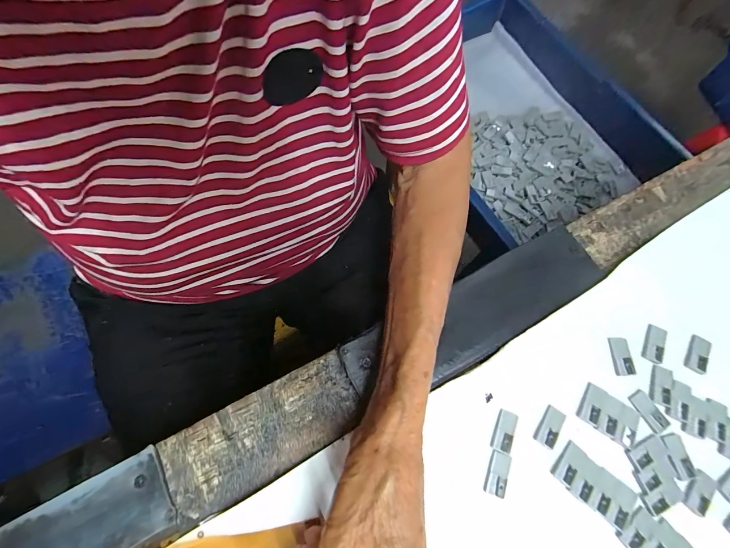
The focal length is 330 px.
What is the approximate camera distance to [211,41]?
6.11 inches

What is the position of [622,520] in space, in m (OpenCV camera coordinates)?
(0.171, 0.164, 0.217)

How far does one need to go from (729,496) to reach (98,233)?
469 millimetres

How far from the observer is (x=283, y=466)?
22.6 cm

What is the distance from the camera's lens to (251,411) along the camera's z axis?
236mm

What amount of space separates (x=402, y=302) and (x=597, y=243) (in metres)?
0.196

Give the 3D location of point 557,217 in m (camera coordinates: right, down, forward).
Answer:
(0.272, -0.080, 0.460)

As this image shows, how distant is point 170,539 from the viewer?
213 mm

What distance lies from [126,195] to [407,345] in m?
0.202

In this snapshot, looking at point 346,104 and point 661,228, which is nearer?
point 346,104

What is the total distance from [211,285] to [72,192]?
12.1 cm

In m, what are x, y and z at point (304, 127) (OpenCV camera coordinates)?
(-0.041, -0.100, 0.222)

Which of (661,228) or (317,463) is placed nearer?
(317,463)

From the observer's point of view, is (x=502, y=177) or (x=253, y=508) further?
(x=502, y=177)

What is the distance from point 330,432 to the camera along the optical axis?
0.764 feet

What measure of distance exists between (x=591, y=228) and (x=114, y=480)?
1.361 feet

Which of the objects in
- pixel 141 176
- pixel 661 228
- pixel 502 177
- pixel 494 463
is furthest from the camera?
pixel 502 177

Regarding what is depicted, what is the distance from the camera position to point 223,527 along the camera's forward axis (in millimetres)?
211

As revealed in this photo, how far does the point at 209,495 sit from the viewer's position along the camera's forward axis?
220 millimetres

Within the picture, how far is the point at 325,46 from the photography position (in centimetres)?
18.4

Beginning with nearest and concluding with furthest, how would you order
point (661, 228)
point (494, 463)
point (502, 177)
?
point (494, 463)
point (661, 228)
point (502, 177)

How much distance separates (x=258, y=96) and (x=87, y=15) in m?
0.075

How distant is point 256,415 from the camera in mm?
235
